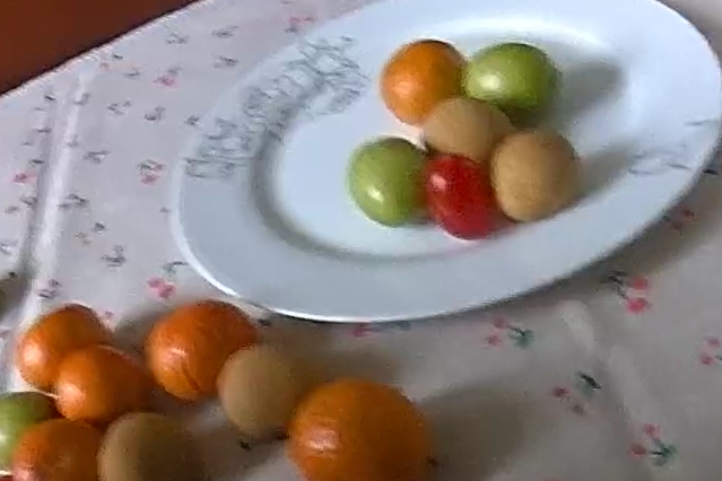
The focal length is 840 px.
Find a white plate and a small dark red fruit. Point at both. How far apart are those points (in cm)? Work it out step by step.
White plate: pixel (270, 224), depth ≈ 29.7 cm
Small dark red fruit: pixel (458, 193), depth ≈ 25.1 cm
Offset in the image plane ≈ 6.1 cm
Depth offset = 29.7 - 25.1 = 4.6 cm
Distance = sqrt(offset in the image plane^2 + depth offset^2) = sqrt(6.1^2 + 4.6^2) = 7.6 cm
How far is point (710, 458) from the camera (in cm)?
19.0
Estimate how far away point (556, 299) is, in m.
0.241
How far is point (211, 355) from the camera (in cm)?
24.7
